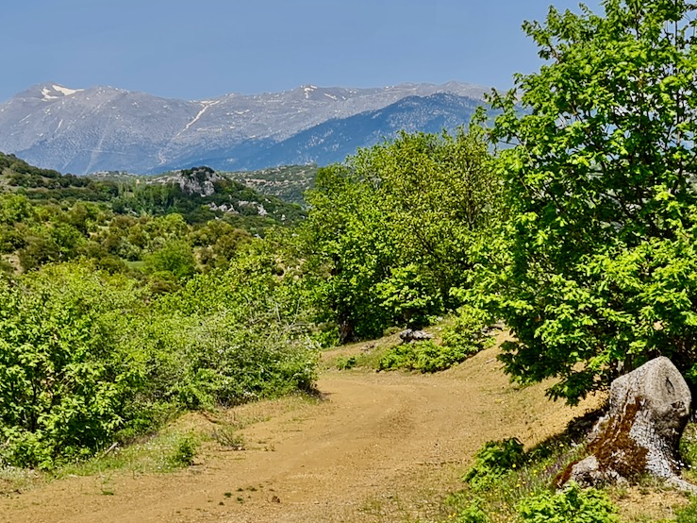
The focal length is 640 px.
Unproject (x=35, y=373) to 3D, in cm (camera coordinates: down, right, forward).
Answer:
(348, -975, 1899)

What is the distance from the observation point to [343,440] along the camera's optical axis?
21754 mm

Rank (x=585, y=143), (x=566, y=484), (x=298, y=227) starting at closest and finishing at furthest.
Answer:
(x=566, y=484) < (x=585, y=143) < (x=298, y=227)

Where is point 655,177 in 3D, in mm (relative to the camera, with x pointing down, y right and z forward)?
(-1740, 6406, 14387)

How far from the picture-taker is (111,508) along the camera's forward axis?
1460 cm

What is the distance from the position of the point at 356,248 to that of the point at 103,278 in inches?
746

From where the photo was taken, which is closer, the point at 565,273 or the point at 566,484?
the point at 566,484

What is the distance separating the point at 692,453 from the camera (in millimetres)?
12842

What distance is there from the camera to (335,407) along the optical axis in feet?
88.6

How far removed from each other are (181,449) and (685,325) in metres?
13.6

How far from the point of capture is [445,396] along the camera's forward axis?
92.1ft

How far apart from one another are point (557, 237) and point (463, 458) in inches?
281

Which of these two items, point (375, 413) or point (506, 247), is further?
point (375, 413)

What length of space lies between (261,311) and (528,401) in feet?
47.8

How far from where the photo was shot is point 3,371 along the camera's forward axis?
723 inches

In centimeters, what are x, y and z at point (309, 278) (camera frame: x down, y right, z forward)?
(132, -297, 4757)

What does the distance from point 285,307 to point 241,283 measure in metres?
9.41

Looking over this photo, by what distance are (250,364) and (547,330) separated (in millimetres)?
17343

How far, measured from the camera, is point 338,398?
94.2ft

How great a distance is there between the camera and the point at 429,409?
25.8 m

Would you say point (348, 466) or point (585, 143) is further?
point (348, 466)

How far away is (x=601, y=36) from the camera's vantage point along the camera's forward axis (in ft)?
49.0

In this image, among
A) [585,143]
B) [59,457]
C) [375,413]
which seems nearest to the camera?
[585,143]
